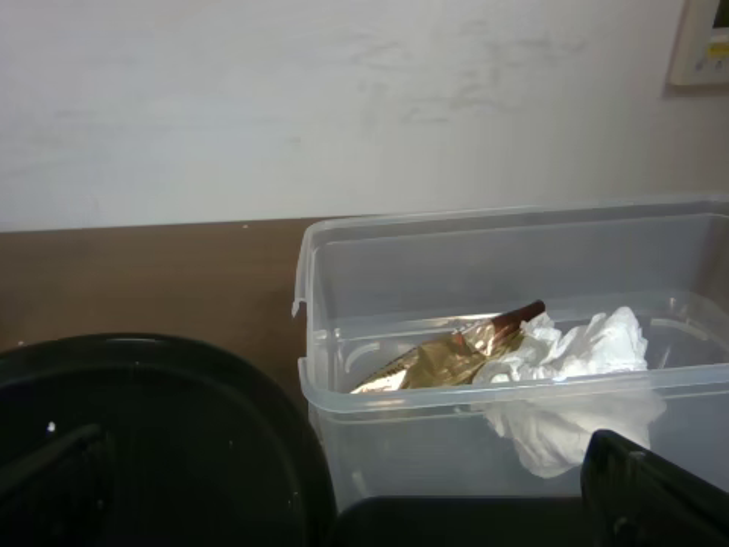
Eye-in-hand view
How big is the depth gap between pixel <55, 411> and pixel <268, 506>?

~67 mm

What depth would a depth sensor at the camera report for pixel <246, 497>?

~275 mm

Quick one: depth of pixel <492, 506>?

~230 mm

How far from the camera would you say pixel <245, 105> is?

~559 mm

how far is it pixel <492, 506> to pixel <526, 347>

~125 mm

Determine whether pixel <511, 468> or pixel <526, 347> is closer to the camera.

Pixel <511, 468>

How far are pixel <55, 411> and pixel <246, 497> from each other?

~166 mm

